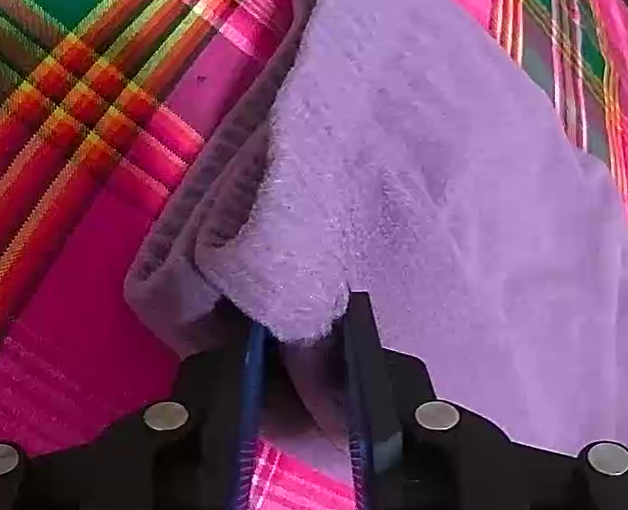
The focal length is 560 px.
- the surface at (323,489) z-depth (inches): 5.5
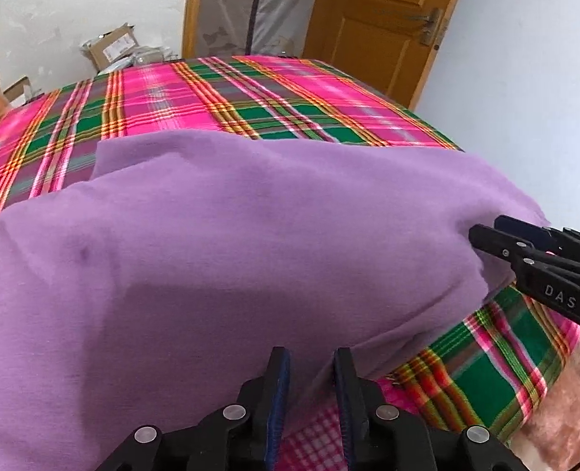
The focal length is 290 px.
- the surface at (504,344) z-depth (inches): 5.9
